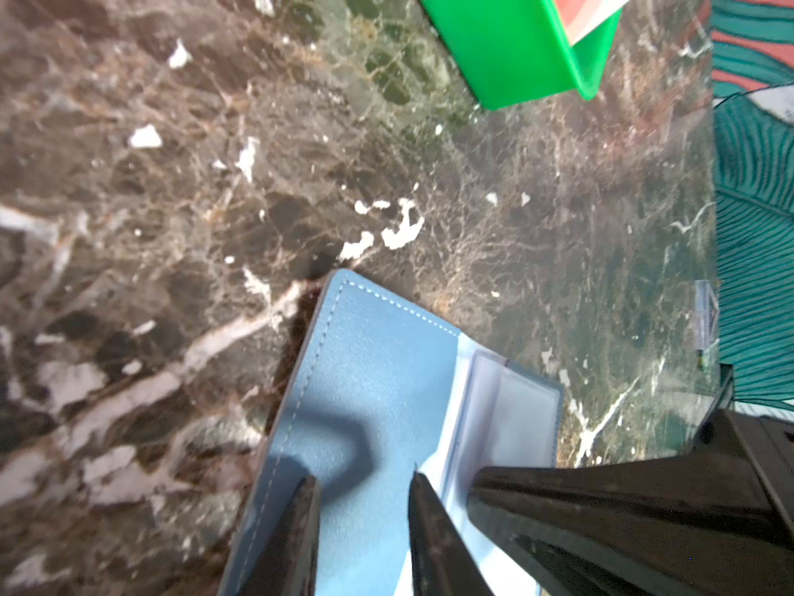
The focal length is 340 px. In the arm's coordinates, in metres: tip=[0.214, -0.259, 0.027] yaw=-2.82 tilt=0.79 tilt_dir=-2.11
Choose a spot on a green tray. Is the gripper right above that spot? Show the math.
Green tray: pixel (517, 52)
Going straight down, the gripper lands at: (343, 479)
Offset right in the picture ≈ 0.055 m
Offset up in the picture ≈ 0.129 m
Picture right, in the arm's axes = (cos(yaw), sin(yaw)) = (cos(-2.82), sin(-2.82)) = (-0.949, -0.316)
Picture up, in the arm's axes = (-sin(yaw), cos(yaw)) = (0.316, -0.949)
Move = offset right × picture right + offset up × picture up = 0.055 × (-0.949, -0.316) + 0.129 × (0.316, -0.949) = (-0.011, -0.140) m
Target = tip + move = (0.214, -0.259) + (-0.011, -0.140) = (0.203, -0.399) m
Distance to move = √((-0.011)² + (-0.140)²) = 0.140 m
Lined up (within 0.02 m)? 0.140 ≥ 0.02, so no
